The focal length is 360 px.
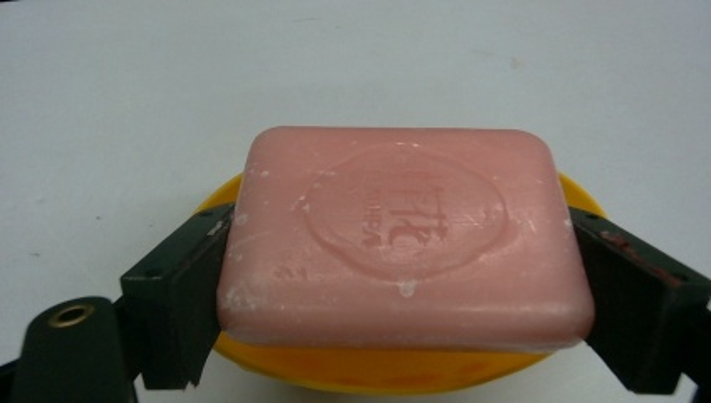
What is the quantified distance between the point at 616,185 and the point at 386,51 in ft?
0.472

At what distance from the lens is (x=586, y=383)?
138mm

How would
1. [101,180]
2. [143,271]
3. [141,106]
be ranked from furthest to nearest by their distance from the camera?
[141,106], [101,180], [143,271]

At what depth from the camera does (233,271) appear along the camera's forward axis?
0.233 ft

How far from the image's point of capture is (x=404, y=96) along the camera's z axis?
0.662ft

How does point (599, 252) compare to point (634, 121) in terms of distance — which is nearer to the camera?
point (599, 252)

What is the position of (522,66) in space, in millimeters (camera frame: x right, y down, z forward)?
(101, -81, 217)

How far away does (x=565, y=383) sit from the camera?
0.138m

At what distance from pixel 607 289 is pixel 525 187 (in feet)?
0.083

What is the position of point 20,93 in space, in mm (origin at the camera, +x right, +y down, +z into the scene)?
(-177, -57, 191)

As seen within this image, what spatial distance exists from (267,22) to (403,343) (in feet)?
0.718

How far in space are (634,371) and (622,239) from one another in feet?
0.081

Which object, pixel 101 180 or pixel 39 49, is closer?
pixel 101 180

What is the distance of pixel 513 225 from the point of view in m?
0.074

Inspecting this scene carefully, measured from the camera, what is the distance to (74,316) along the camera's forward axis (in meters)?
0.062

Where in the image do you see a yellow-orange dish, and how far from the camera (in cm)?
[386,370], 9.1 cm

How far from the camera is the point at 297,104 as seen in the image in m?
0.196

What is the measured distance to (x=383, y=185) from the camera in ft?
0.258
